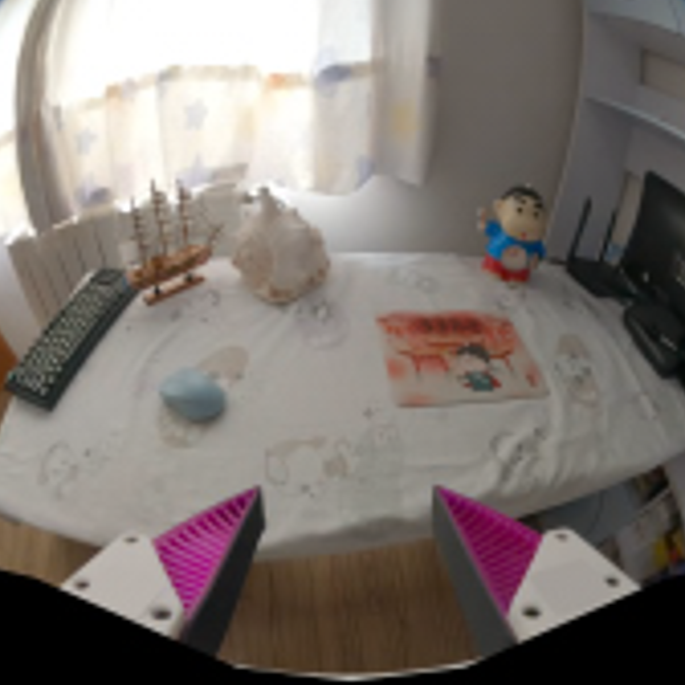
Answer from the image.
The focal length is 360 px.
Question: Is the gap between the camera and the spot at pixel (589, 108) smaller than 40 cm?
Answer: no

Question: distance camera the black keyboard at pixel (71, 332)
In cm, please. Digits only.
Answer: 48.5

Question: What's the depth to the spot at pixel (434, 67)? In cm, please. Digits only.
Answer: 59.8

